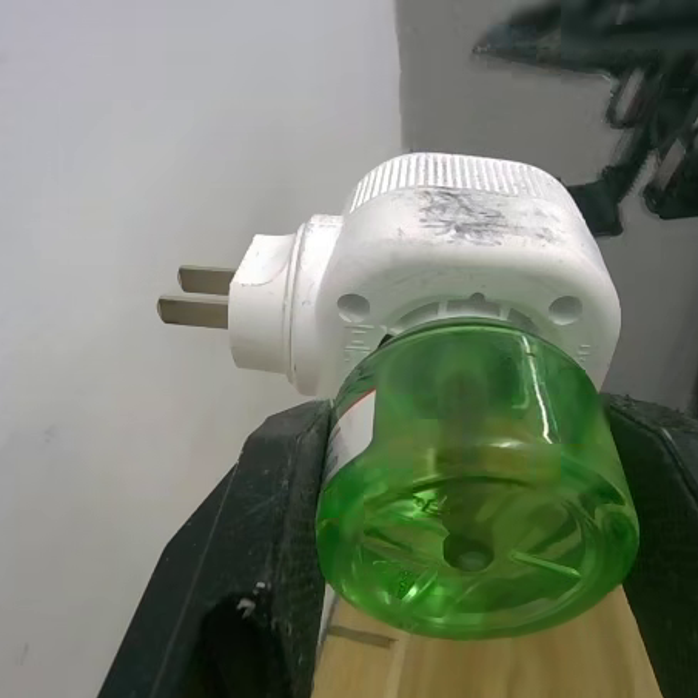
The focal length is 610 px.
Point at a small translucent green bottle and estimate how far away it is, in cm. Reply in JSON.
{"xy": [476, 515], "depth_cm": 7.1}
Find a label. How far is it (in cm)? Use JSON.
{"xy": [349, 439], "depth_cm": 7.7}
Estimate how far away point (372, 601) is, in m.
0.079
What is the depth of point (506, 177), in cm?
10.6
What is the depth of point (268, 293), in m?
0.105
